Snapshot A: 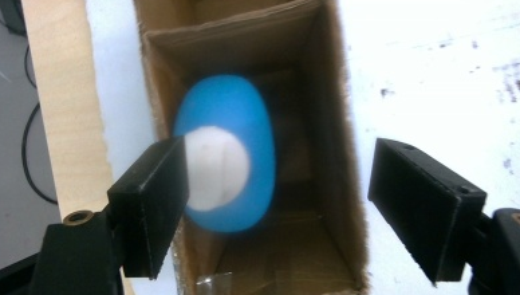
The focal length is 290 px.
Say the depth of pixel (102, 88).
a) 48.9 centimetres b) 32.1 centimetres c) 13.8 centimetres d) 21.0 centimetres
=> b
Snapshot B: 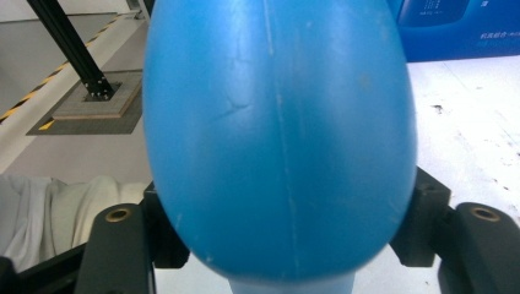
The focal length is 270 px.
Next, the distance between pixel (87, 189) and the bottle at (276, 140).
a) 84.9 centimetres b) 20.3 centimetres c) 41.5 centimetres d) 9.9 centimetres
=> c
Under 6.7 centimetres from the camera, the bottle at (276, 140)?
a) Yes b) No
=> a
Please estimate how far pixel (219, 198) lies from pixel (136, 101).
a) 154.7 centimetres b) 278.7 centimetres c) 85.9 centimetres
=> a
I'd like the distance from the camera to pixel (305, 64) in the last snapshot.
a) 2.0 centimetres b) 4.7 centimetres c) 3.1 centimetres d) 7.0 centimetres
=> b
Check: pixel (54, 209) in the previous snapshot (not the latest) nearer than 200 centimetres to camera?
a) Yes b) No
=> a
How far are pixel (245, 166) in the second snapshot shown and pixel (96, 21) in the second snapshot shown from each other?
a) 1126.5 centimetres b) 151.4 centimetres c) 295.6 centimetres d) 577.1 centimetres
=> c
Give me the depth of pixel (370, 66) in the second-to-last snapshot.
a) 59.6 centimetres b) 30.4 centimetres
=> b
